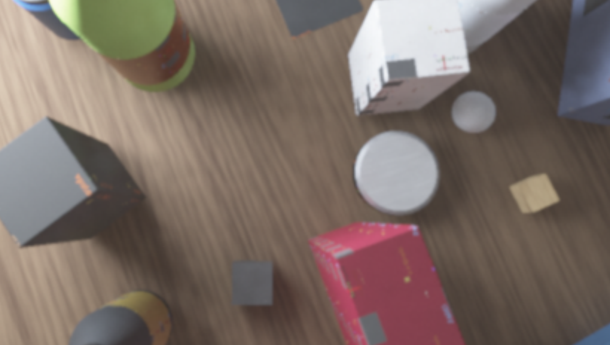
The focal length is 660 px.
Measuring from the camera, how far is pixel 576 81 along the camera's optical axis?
0.700m

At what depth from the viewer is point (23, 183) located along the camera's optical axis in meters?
0.497

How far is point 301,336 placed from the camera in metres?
0.704

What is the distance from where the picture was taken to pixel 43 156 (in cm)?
49.9

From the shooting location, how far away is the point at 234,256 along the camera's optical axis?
2.313 ft

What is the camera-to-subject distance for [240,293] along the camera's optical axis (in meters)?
0.663

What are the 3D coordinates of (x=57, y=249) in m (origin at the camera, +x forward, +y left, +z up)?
(0.695, 0.265, -0.082)

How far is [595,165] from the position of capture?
2.401ft

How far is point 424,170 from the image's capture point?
686 mm

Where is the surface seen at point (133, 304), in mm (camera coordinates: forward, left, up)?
(599, 156, -118)

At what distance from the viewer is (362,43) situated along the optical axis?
24.78 inches
